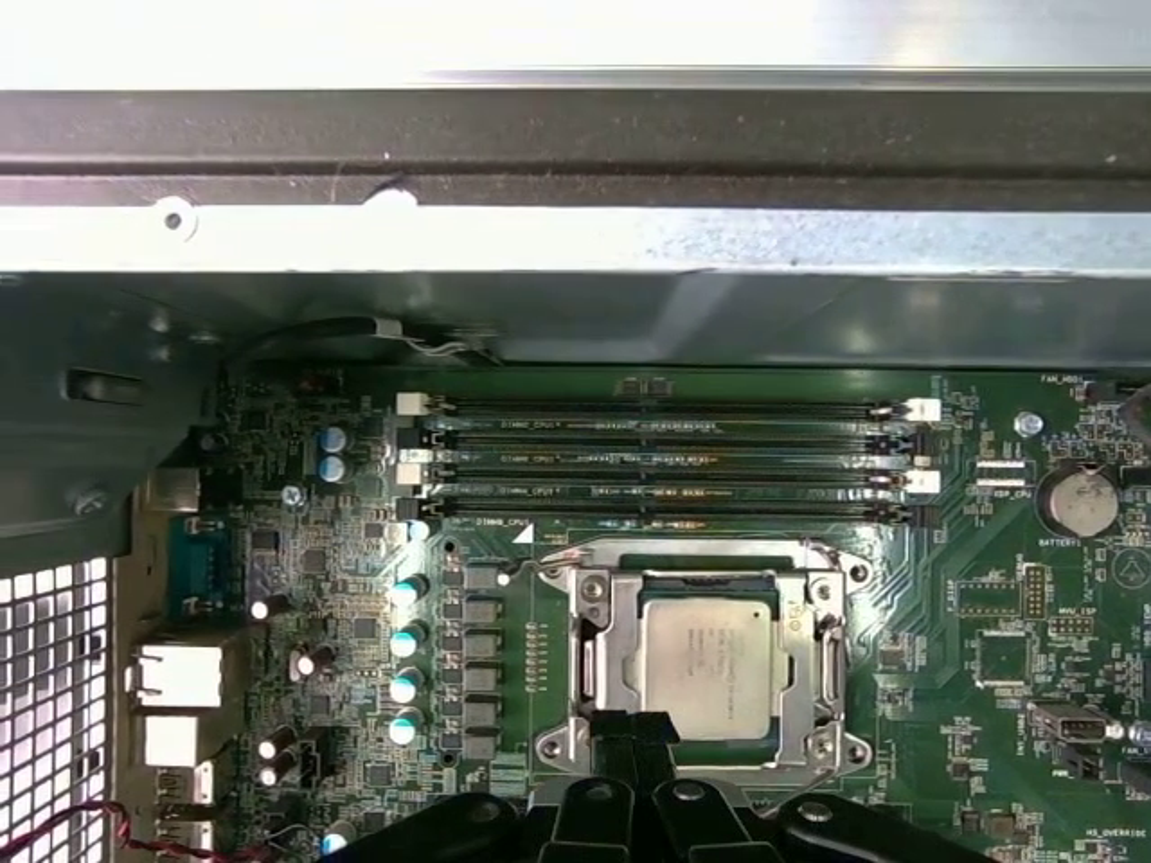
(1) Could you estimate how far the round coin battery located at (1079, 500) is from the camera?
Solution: roughly 212 millimetres
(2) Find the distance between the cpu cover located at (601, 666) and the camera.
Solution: roughly 214 millimetres
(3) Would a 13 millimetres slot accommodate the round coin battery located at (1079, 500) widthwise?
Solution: no
